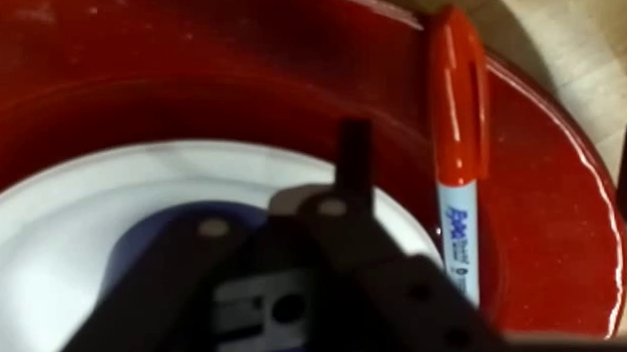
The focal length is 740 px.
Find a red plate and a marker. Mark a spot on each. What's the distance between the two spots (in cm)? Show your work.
Red plate: pixel (150, 24), depth ≈ 15.9 cm
Marker: pixel (458, 155), depth ≈ 17.8 cm
Offset in the image plane ≈ 7.5 cm
Depth offset = 17.8 - 15.9 = 1.9 cm
Distance = √(offset in the image plane² + depth offset²) = √(7.5² + 1.9²) = 7.7 cm
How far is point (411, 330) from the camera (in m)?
0.087
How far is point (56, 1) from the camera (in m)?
0.151
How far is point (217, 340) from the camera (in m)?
0.110
